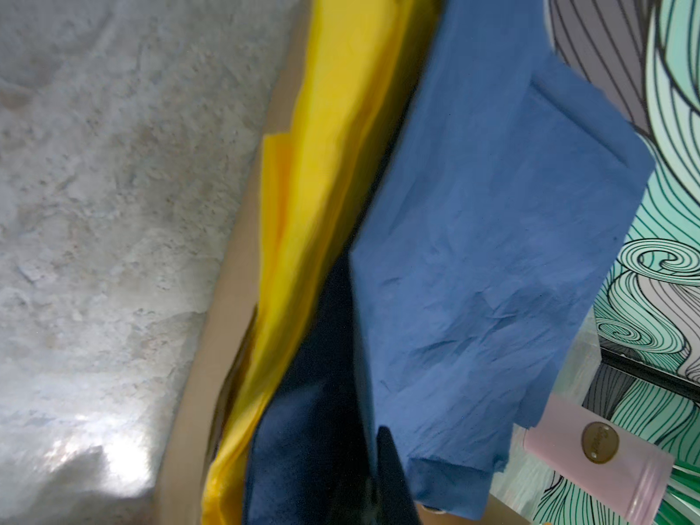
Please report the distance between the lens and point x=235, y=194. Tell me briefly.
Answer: Point x=235, y=194 sits 121 millimeters from the camera.
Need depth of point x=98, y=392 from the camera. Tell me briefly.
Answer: In this image, the depth of point x=98, y=392 is roughly 110 millimeters.
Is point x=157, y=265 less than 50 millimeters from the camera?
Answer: Nope.
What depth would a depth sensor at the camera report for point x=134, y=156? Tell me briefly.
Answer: The estimated depth of point x=134, y=156 from the camera is 101 millimeters.
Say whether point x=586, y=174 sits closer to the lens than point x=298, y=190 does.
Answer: Nope.
